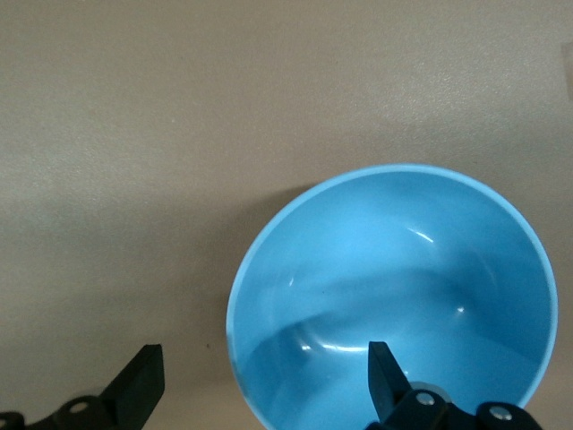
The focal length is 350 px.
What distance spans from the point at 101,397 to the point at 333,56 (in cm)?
17.4

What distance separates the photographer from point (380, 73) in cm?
17.6

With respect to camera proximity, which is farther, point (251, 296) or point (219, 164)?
point (219, 164)

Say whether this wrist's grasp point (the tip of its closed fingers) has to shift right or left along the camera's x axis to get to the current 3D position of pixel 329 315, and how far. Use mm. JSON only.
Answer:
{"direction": "right", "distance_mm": 31}

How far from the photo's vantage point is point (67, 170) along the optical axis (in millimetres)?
178

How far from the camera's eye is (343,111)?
17.8cm

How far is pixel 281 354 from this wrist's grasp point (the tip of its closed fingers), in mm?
9

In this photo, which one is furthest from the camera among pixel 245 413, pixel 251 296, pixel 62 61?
pixel 245 413

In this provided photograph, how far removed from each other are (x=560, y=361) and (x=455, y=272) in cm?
9.7

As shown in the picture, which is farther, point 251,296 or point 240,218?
point 240,218

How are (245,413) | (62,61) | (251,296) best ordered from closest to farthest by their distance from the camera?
(251,296), (62,61), (245,413)

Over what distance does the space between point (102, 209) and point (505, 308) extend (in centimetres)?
20.5

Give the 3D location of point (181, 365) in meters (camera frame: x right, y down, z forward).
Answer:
(-0.061, 0.083, 0.195)

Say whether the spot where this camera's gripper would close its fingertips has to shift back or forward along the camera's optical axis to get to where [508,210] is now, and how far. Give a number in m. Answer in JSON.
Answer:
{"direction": "back", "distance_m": 0.032}

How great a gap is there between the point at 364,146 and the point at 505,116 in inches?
2.97

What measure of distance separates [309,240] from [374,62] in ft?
0.315

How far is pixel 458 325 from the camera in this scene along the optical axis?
177 millimetres

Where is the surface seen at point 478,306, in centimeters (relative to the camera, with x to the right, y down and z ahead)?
(9.4, 4.4, 17.1)

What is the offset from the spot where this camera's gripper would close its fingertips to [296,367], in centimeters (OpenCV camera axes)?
(1.4, 1.1, 0.7)

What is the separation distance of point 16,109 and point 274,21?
13.7cm

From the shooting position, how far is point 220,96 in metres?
0.175

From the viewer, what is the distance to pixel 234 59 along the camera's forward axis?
0.567 feet

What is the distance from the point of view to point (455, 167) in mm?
184

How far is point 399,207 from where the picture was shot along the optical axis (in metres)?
0.166

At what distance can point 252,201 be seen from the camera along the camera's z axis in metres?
0.183

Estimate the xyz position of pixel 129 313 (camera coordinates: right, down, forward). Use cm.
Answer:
(-8.8, 5.2, 19.0)
